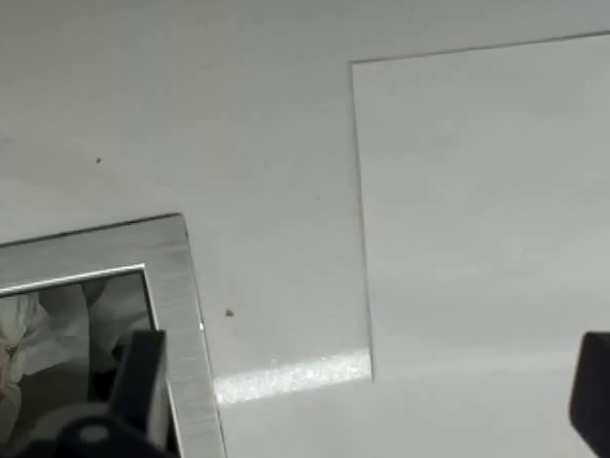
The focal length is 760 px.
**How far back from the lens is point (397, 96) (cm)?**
around 28.0 centimetres

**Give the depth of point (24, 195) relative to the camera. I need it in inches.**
around 10.3 inches

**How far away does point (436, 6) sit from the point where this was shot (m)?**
around 0.277 metres

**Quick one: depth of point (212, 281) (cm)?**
around 28.0 centimetres

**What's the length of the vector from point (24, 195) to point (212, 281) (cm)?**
around 7.4 centimetres

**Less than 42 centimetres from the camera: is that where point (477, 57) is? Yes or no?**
yes

